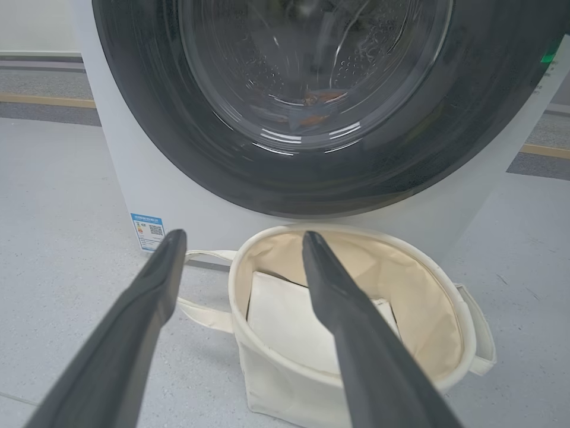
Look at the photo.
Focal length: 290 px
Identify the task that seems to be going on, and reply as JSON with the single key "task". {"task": "handling laundry with a basket at a washing machine"}
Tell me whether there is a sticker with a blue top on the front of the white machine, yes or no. Yes, there is.
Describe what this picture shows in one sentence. Two dark gripper fingers reach over a cream fabric basket with white material inside, which sits on a pale floor in front of a white front-loading washing machine with a dark round door.
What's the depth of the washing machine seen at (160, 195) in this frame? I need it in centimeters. 51.5 cm
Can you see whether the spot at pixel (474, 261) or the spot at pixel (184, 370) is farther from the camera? The spot at pixel (474, 261)
